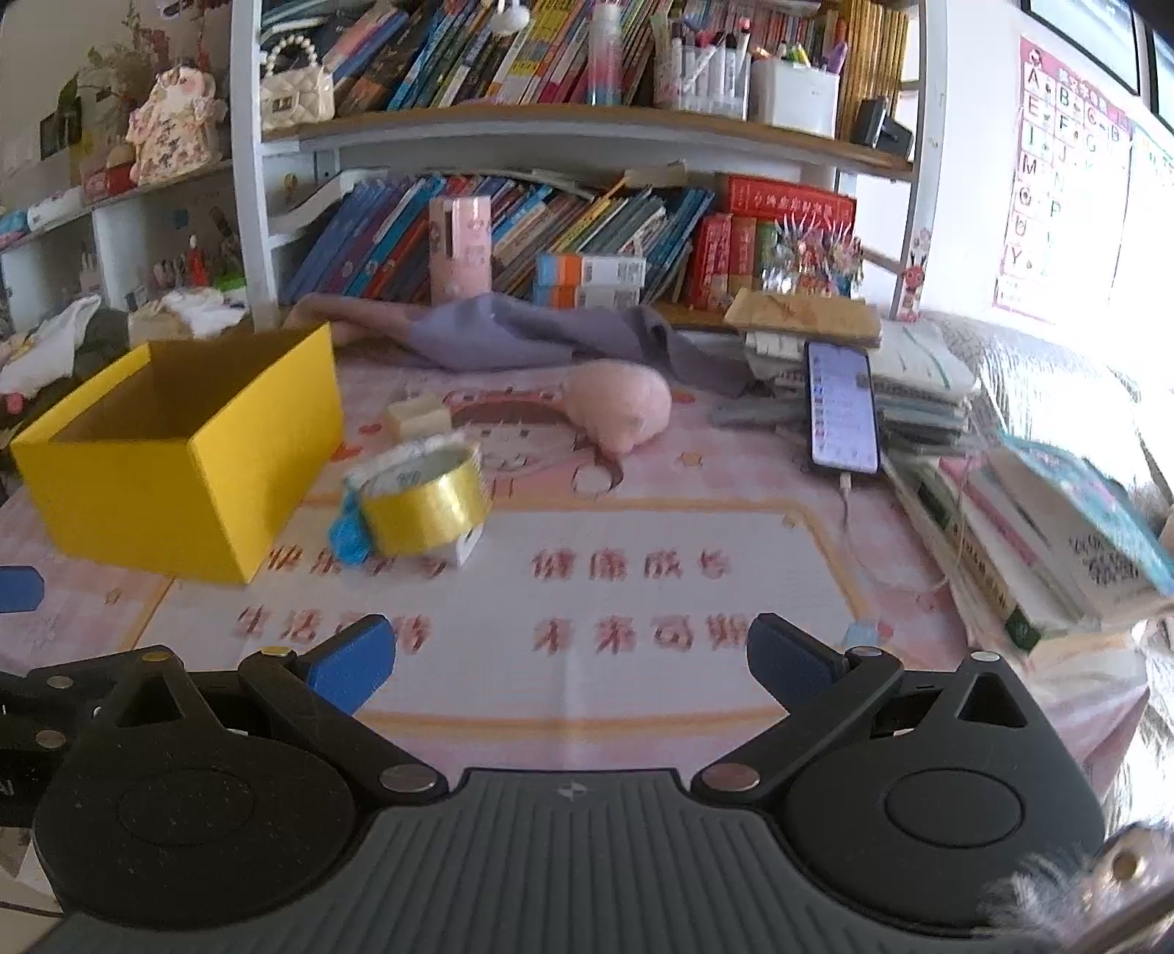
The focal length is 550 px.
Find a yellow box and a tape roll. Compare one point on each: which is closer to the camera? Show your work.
Yellow box: pixel (181, 459), depth ≈ 26.7 cm
Tape roll: pixel (430, 498), depth ≈ 33.3 cm
Compare the depths: 26.7 < 33.3
Closer: yellow box
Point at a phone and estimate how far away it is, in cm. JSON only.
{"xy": [841, 405], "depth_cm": 48.3}
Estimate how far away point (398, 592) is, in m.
0.338
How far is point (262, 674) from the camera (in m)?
0.077
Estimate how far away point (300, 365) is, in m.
0.393
